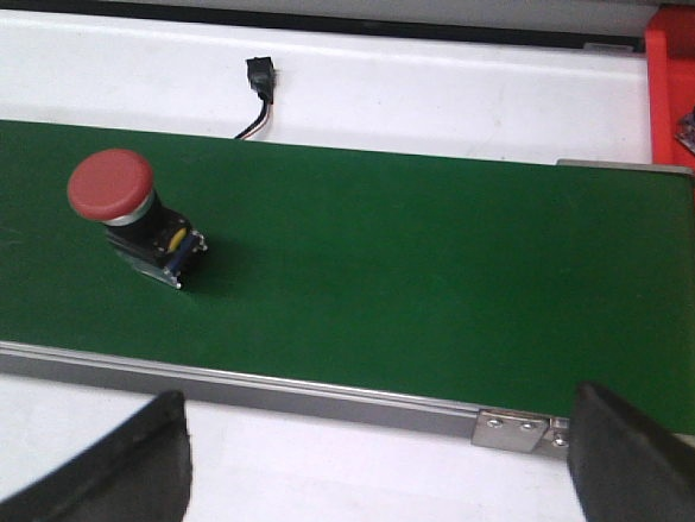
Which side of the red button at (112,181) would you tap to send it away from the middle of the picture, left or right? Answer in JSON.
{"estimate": "right"}
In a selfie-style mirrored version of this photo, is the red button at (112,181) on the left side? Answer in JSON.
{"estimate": "no"}
